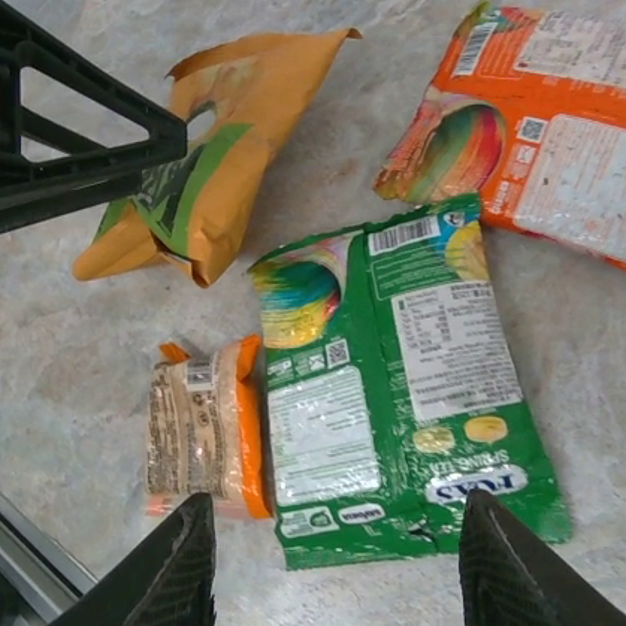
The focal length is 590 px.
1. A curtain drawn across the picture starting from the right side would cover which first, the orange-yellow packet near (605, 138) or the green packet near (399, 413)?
The orange-yellow packet
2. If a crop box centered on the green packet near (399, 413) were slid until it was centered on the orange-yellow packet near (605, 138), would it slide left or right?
Right
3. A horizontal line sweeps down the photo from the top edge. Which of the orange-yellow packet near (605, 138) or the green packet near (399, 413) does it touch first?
The orange-yellow packet
